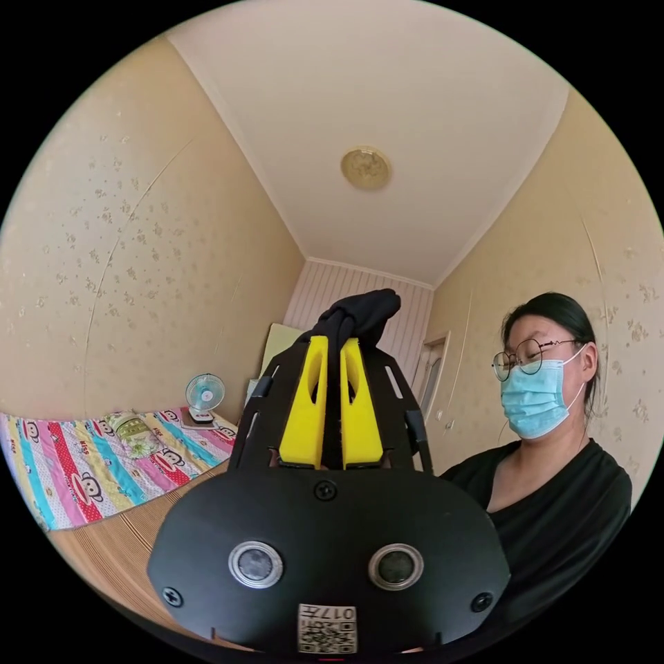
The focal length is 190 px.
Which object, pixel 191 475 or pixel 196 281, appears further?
pixel 196 281

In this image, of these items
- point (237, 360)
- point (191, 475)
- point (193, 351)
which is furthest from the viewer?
point (237, 360)

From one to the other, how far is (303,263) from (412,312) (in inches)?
96.80

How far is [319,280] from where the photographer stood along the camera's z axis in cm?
383.8

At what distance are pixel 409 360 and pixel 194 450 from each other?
3.300m

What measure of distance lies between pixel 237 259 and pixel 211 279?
0.461 meters

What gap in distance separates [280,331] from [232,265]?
1.491 m

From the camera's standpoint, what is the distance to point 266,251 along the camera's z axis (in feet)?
8.736

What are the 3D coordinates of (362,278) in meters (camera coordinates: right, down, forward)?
(0.540, -1.176, 3.707)

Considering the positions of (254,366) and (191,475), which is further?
(254,366)

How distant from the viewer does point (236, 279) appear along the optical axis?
2224 millimetres

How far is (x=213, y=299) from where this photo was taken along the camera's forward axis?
194.6cm

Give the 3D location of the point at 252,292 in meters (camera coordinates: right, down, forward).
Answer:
(-1.201, -0.658, 2.642)

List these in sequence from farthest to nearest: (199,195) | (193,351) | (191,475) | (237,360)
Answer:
1. (237,360)
2. (193,351)
3. (199,195)
4. (191,475)

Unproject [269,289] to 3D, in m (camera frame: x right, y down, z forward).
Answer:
(-1.085, -0.801, 3.040)

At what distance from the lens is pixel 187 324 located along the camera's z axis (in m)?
1.671

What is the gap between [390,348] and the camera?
3327mm

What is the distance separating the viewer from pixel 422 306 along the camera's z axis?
342.0 centimetres

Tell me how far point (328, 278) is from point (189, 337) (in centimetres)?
280.4

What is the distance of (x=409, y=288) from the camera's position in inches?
138.63

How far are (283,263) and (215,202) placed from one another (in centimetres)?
172.3

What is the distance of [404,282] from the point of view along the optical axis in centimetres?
355.2

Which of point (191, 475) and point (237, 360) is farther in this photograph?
point (237, 360)
